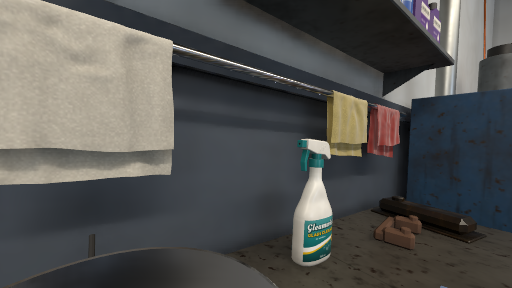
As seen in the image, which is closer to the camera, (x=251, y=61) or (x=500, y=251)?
(x=251, y=61)

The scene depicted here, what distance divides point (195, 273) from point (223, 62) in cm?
33.7

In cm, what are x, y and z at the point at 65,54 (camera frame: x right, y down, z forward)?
(-22.6, -10.6, 25.8)

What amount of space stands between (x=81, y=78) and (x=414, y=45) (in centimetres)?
84.6

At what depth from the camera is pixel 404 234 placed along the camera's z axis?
56.0 cm

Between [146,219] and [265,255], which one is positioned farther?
[265,255]

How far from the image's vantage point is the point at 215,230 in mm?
502

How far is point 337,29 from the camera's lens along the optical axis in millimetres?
602

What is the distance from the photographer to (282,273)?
1.415 ft

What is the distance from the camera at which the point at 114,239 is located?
15.05 inches

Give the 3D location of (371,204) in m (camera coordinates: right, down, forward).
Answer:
(0.515, 0.270, 0.969)

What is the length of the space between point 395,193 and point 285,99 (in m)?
0.901

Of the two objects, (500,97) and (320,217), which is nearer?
(320,217)

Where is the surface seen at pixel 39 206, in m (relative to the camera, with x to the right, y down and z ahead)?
(-0.322, 0.093, 0.323)

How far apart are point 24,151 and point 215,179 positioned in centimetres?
30.9

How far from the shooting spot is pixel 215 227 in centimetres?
50.2

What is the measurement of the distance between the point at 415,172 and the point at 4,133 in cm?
130.4

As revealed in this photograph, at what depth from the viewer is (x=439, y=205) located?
3.129 ft

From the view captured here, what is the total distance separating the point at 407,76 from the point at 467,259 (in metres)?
0.661

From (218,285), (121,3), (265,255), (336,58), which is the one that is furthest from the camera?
(336,58)

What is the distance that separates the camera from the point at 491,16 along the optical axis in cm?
277.9

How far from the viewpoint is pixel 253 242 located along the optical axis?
1.874ft

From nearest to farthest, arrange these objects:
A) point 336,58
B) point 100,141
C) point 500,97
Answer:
point 100,141 → point 336,58 → point 500,97
